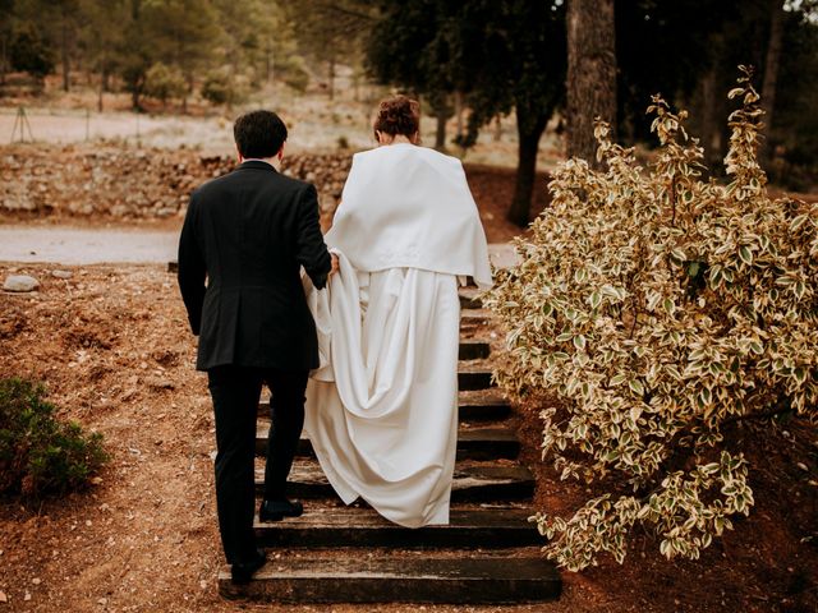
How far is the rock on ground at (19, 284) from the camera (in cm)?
573.4
